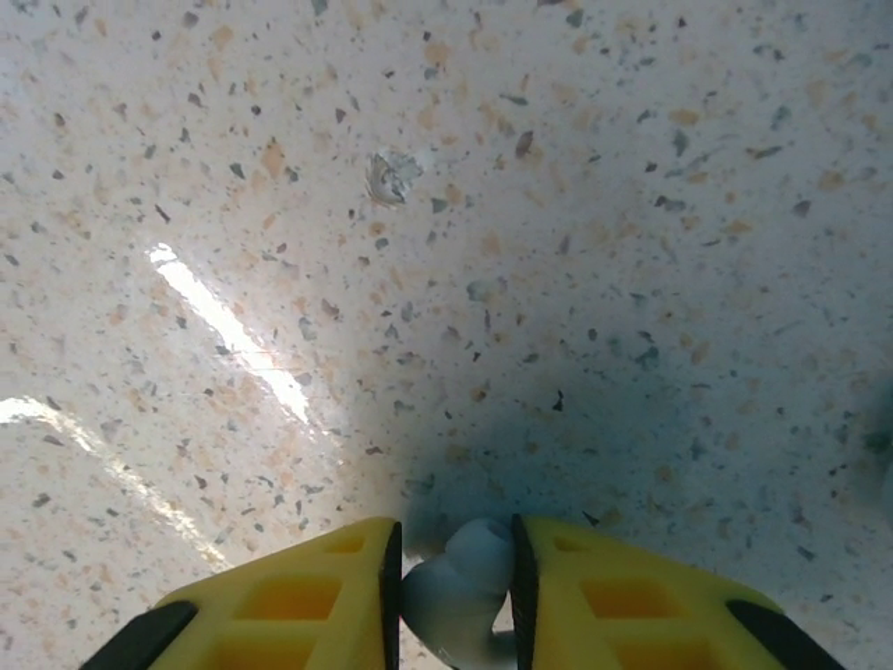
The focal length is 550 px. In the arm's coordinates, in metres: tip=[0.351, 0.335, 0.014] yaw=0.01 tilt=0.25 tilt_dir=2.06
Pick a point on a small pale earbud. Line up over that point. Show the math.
Small pale earbud: pixel (449, 593)
Going straight down, the gripper lands at: (456, 543)
Error right in the picture ~ 0.001 m
Error up in the picture ~ -0.001 m
Picture right, in the arm's axes = (cos(yaw), sin(yaw)) = (cos(0.01), sin(0.01)) = (1.000, 0.010)
Picture up, in the arm's axes = (-sin(yaw), cos(yaw)) = (-0.010, 1.000)
Move = error right * picture right + error up * picture up = 0.001 * (1.000, 0.010) + (-0.001) * (-0.010, 1.000) = (0.001, -0.001) m
Target = tip + move = (0.351, 0.335) + (0.001, -0.001) = (0.352, 0.334) m
Distance to move = sqrt(0.001**2 + (-0.001)**2) = 0.001 m
Lined up before moving (within 0.02 m)? 0.001 < 0.02, so yes
